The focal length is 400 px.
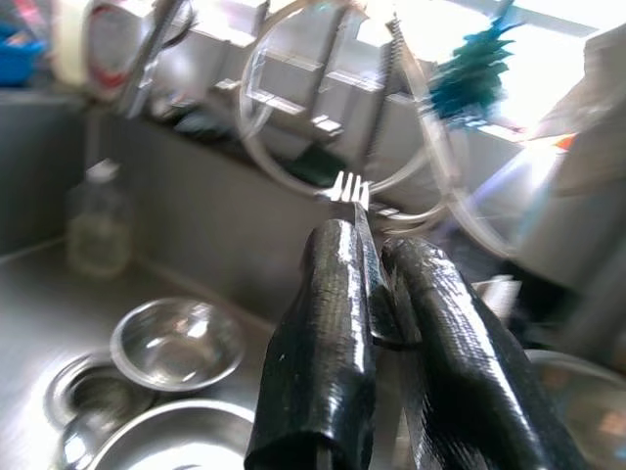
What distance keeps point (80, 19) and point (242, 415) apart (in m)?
0.575

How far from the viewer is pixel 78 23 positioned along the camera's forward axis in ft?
1.842

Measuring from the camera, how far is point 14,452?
1.163 feet

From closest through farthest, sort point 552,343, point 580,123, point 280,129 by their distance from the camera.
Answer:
point 552,343 → point 580,123 → point 280,129

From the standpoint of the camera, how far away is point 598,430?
0.736 ft

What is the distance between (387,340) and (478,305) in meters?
0.017

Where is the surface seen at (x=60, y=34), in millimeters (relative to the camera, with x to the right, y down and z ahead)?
(-379, -293, 582)

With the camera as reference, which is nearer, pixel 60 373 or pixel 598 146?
pixel 598 146

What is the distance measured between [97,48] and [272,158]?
299 mm

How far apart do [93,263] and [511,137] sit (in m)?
0.579

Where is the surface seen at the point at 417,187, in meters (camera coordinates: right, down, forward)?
(0.122, -0.054, 0.477)

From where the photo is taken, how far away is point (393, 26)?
0.419 metres

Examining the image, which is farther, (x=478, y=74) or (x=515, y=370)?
(x=478, y=74)

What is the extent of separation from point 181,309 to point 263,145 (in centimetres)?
23.9

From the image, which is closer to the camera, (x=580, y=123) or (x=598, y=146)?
(x=598, y=146)

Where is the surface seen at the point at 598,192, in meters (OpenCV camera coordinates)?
(0.234, -0.033, 0.328)

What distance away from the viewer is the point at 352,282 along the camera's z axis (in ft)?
0.226

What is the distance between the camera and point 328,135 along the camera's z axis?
0.494m

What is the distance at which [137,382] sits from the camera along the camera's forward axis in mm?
412

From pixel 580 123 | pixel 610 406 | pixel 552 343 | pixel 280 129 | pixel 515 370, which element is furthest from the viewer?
pixel 280 129

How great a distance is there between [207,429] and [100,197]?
33.8cm

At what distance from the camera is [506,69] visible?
308 mm

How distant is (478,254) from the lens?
1.450ft
